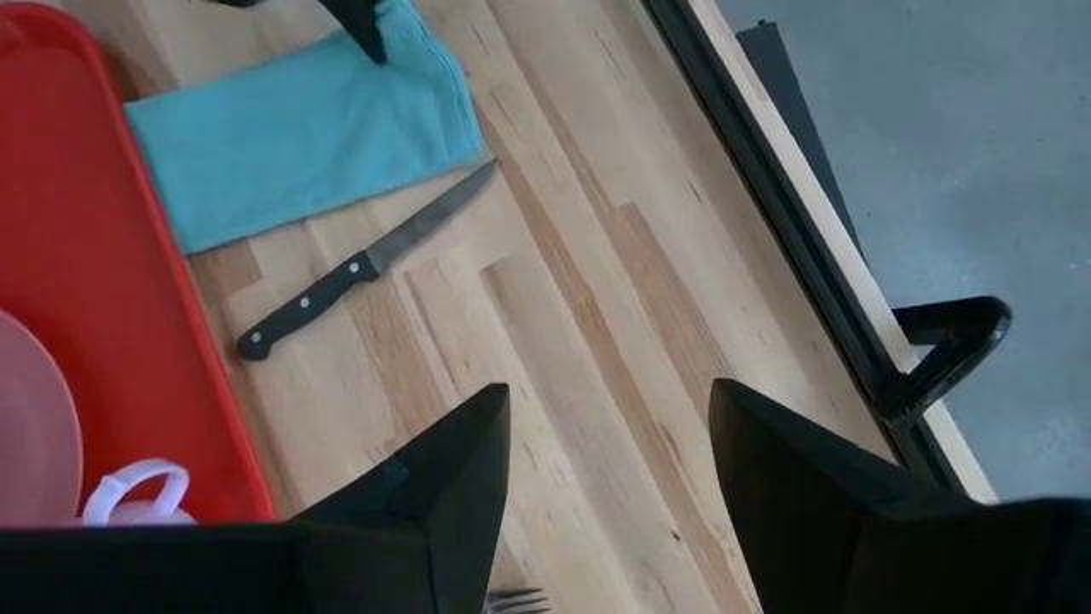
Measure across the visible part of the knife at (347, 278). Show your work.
Physical size ≈ 20.5 cm
Edge pixels: (239, 356), (492, 176)
Size in pixels = √((492 - 239)² + (356 - 176)²) = 310 px
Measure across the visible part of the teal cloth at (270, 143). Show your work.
Physical size ≈ 22.4 cm
Edge pixels: (158, 188), (459, 69)
Size in pixels = √((459 - 158)² + (188 - 69)²) = 324 px
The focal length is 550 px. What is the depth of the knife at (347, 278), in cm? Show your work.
Distance from the camera = focal length × physical size / size in pixels = 550 × 20.5 / 310 = 36.4 cm
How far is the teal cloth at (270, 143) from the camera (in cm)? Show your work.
Distance from the camera = focal length × physical size / size in pixels = 550 × 22.4 / 324 = 38.0 cm
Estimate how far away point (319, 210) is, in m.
0.38
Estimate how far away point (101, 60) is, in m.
0.38
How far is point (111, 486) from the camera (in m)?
0.28
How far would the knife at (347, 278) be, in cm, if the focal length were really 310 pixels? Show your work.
Distance from the camera = focal length × physical size / size in pixels = 310 × 20.5 / 310 = 20.5 cm
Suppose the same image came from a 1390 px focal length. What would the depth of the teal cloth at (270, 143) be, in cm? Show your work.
Distance from the camera = focal length × physical size / size in pixels = 1390 × 22.4 / 324 = 96.1 cm
